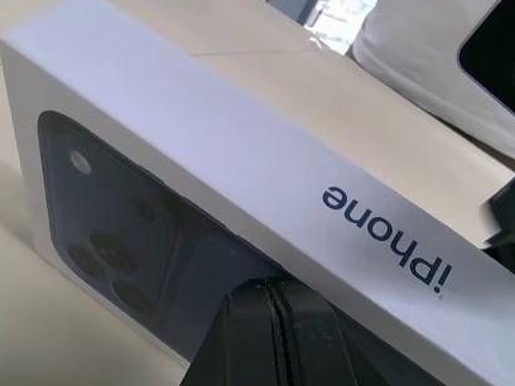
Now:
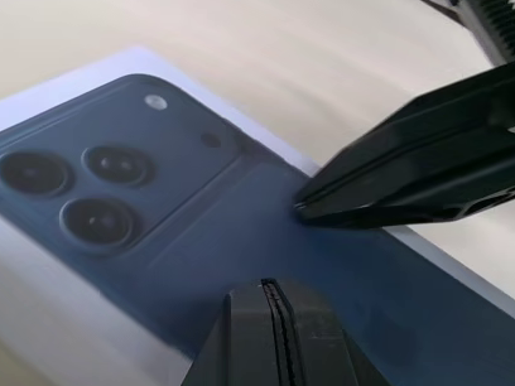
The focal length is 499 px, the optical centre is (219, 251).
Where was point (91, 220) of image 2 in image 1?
moved
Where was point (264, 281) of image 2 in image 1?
on the gripper
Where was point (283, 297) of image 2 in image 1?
on the gripper
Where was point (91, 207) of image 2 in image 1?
moved
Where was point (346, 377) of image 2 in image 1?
on the gripper
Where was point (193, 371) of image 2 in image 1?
on the gripper
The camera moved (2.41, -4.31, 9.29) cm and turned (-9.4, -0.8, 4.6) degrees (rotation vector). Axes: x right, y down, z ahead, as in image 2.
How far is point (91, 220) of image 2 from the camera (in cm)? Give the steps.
Match in image 1: it moved, so can't triangulate
Estimated depth ~ 11.0 cm
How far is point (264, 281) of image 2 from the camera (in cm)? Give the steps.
Match in image 1: it moves with the camera, so can't triangulate
Estimated depth ~ 9.2 cm
